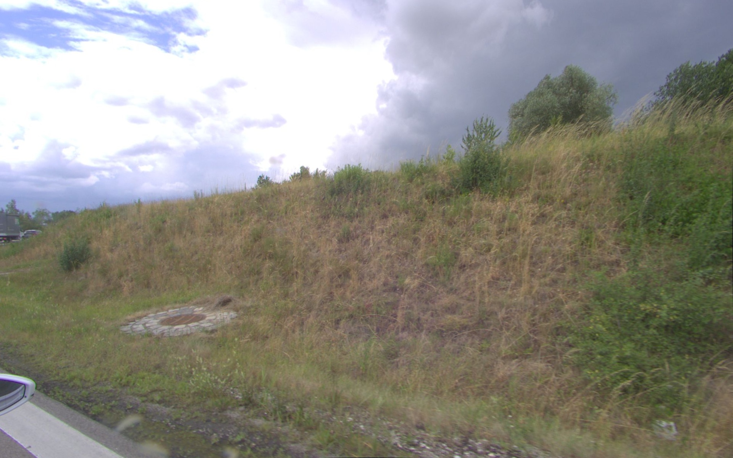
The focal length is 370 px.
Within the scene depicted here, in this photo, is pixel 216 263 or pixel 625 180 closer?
pixel 625 180

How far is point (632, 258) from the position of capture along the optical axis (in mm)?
5805

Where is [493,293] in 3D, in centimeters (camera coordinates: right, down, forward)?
(210, 92, 623)

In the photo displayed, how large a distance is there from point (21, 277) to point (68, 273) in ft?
5.51

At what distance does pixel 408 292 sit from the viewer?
22.5 feet

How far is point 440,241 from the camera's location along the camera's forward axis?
7.30 m

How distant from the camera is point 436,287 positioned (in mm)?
6798

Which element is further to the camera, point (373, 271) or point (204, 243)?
point (204, 243)

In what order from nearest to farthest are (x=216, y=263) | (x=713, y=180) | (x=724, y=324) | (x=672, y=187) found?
(x=724, y=324) < (x=713, y=180) < (x=672, y=187) < (x=216, y=263)

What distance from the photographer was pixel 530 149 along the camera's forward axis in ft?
34.2

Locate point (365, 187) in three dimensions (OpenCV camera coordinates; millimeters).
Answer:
(-42, -1381, 11220)

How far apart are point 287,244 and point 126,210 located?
1526cm

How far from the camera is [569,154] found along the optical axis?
8.81 meters

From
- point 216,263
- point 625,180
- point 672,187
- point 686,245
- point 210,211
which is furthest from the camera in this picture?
point 210,211

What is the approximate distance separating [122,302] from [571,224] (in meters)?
10.2

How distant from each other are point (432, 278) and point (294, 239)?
429 cm

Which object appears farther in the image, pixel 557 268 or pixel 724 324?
pixel 557 268

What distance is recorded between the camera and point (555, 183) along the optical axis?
26.5 ft

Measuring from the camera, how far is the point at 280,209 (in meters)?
12.2

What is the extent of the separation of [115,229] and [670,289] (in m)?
19.9

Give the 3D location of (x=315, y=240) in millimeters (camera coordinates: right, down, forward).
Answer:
(-1315, 108, 9591)

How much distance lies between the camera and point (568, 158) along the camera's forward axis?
8685 mm

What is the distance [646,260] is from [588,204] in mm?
1818
